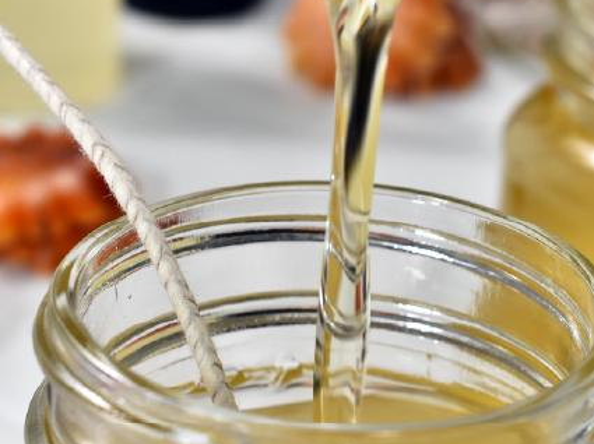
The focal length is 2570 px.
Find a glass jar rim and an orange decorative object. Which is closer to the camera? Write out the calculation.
Glass jar rim: at (203, 412), depth: about 30.1 cm
Orange decorative object: at (411, 48), depth: about 49.7 cm
Comparison: 30.1 < 49.7
Closer: glass jar rim
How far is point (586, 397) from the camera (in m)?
0.309
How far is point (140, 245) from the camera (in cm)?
32.9
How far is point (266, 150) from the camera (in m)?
0.478
